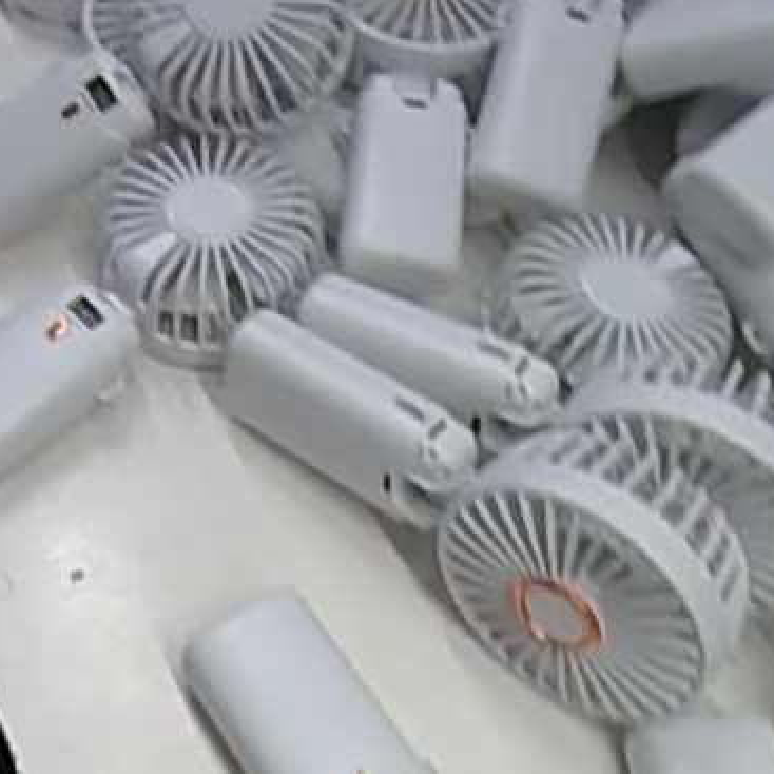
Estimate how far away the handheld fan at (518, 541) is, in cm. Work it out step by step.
Edges: (262, 311), (687, 704)
Actual size ≈ 18.3 cm
Apparent size = √((687 − 262)² + (704 − 311)²) = 579 px
Focal length ≈ 1270 px
Depth = focal length × actual size / apparent size = 1270 × 18.3 / 579 = 40.1 cm
